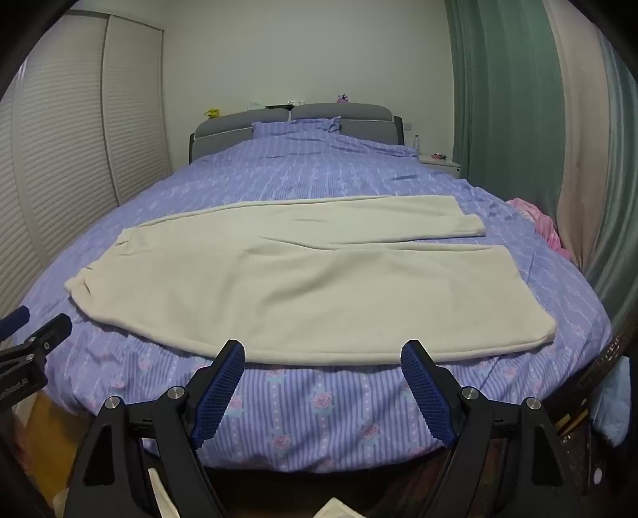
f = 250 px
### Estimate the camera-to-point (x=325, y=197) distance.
Roughly 0.648 m.

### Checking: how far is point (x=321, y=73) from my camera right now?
Roughly 1.668 m.

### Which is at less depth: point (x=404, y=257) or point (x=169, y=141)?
Point (x=404, y=257).

